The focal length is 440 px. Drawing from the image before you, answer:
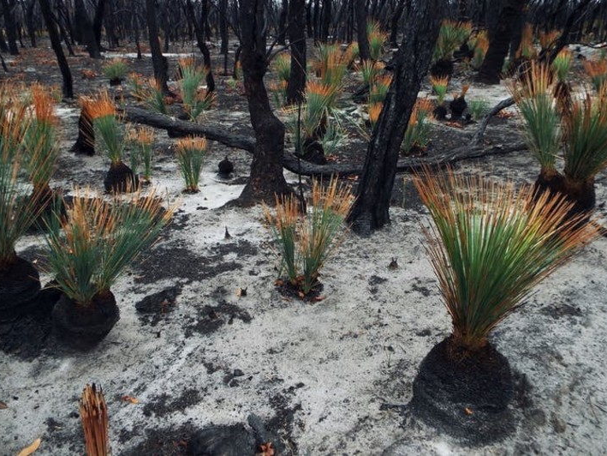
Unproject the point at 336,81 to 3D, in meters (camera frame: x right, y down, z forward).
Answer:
(0.35, -1.54, 4.68)

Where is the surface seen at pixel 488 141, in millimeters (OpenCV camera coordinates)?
(2100, -979, 5081)

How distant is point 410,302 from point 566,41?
4.91m

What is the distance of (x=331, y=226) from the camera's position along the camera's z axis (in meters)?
2.32

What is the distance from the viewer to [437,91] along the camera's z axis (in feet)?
20.4

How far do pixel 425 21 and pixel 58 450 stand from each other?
265 centimetres

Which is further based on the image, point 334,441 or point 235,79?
point 235,79

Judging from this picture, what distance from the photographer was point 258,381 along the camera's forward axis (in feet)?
5.84

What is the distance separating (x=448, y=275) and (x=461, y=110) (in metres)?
4.93

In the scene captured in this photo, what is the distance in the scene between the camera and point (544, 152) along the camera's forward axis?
8.89 ft

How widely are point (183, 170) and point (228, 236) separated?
41.2 inches

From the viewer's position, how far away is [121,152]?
3.74 meters

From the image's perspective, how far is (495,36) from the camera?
25.4 ft

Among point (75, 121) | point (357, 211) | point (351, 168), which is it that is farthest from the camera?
point (75, 121)

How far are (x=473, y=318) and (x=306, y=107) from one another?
323 cm

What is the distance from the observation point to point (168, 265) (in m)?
2.62

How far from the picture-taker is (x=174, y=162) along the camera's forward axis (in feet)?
14.8

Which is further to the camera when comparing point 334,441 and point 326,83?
point 326,83

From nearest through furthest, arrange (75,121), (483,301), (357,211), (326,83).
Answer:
(483,301) → (357,211) → (326,83) → (75,121)

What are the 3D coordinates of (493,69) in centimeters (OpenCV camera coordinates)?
(342, -286, 805)

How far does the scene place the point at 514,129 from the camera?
548 centimetres

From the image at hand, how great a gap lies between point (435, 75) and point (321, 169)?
538 centimetres

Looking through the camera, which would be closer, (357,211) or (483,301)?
(483,301)
